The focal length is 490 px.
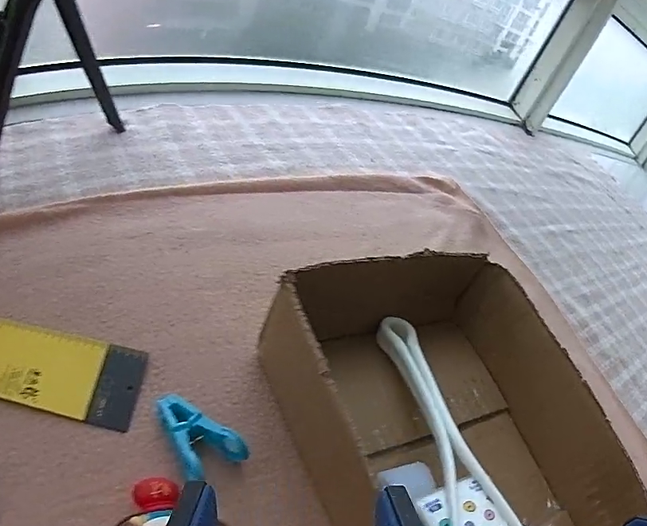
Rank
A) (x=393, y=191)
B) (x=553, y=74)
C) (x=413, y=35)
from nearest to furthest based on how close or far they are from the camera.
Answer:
1. (x=393, y=191)
2. (x=413, y=35)
3. (x=553, y=74)

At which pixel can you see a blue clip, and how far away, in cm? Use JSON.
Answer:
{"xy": [198, 433], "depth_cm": 21.9}

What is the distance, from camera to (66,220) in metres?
0.302

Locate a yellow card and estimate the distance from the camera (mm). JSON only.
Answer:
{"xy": [39, 373], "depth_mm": 218}

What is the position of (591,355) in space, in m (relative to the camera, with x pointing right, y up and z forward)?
(0.254, -0.075, 0.408)

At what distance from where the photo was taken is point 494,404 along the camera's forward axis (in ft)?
0.997

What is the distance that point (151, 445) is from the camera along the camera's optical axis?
0.215m

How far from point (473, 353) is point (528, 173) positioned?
448 mm

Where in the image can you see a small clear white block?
[405,480]

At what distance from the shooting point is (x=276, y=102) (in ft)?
1.772

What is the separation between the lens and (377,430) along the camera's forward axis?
26.0 cm

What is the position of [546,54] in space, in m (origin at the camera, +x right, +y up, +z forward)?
(0.396, 0.393, 0.765)

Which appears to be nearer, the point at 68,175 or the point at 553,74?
the point at 68,175

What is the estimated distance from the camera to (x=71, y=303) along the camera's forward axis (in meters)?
0.257

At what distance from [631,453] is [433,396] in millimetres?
226

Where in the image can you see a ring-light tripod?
[9, 45]

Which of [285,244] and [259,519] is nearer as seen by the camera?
[259,519]

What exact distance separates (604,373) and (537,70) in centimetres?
61.3

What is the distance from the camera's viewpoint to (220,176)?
1.303ft

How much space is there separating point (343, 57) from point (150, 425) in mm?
543

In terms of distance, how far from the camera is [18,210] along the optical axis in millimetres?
288
